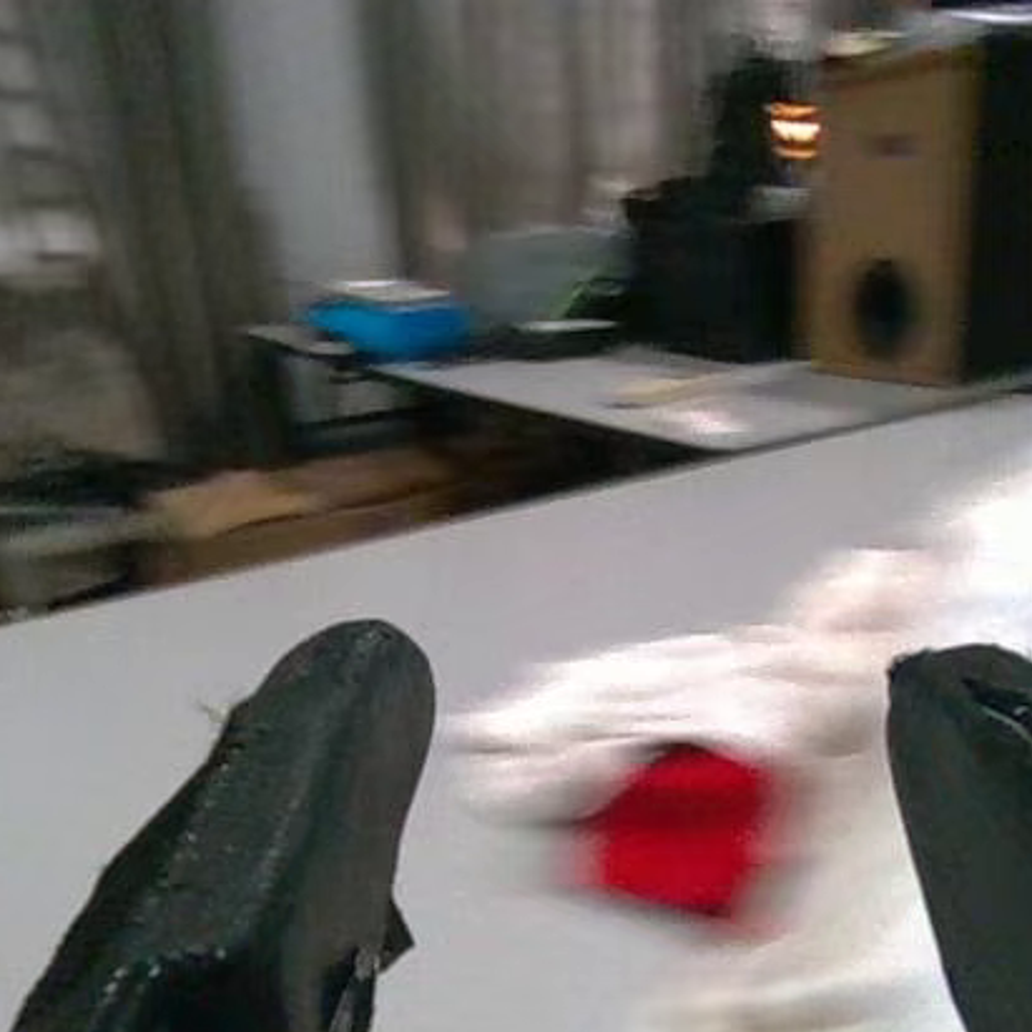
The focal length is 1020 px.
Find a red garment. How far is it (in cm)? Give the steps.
Position in the image: (674, 842)
Edges: (659, 902), (697, 748)
Span in the image = sqrt((697 - 659)**2 + (902 - 748)**2) = 159 px
Physical span ~ 5.7 cm
Depth = focal length * physical span / span in the image = 1020 * 5.7 / 159 = 36.6 cm
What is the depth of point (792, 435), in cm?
88.9
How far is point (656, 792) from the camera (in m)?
0.369
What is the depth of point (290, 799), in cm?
6.9
